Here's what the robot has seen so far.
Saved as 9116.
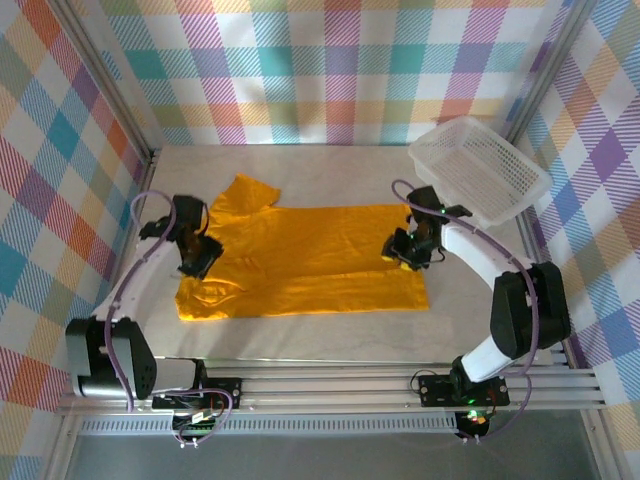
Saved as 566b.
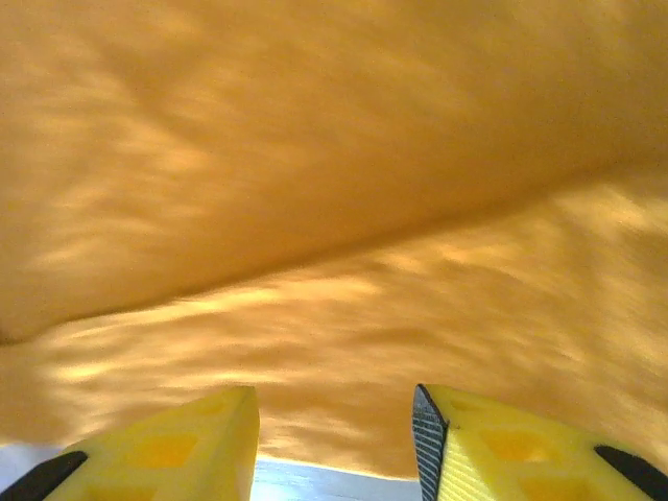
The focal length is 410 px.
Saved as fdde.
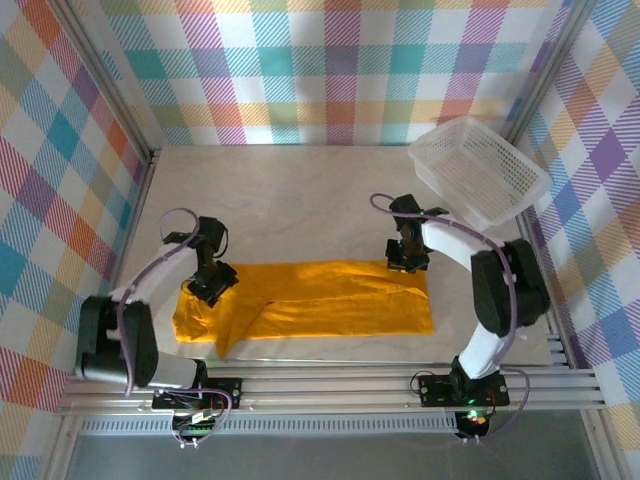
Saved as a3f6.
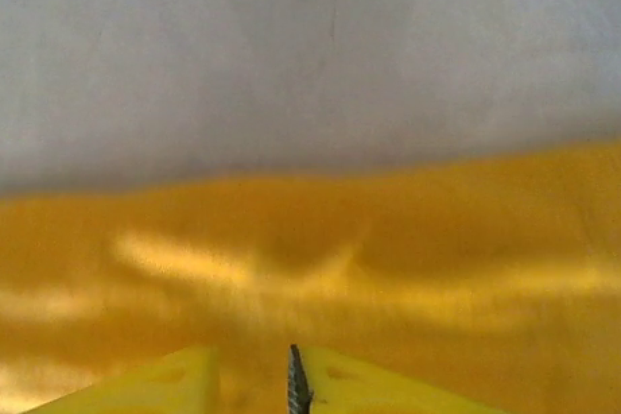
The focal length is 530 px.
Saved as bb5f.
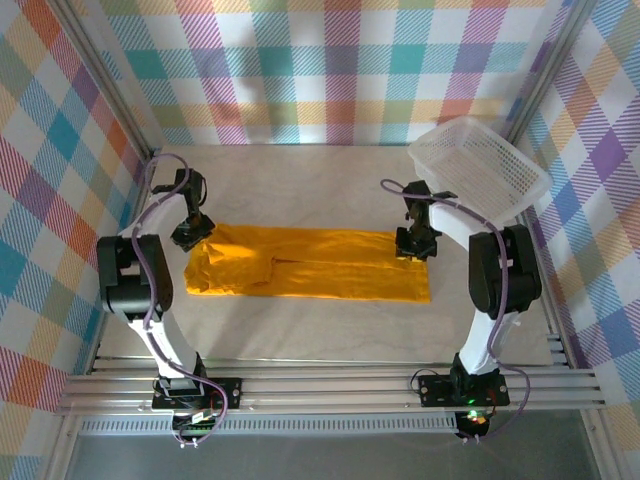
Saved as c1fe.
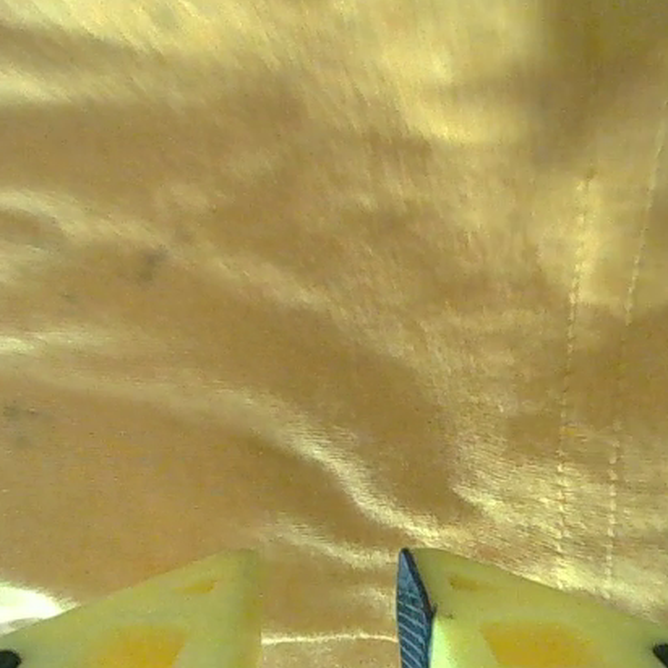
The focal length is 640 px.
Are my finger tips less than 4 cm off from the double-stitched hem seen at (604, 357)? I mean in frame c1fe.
no
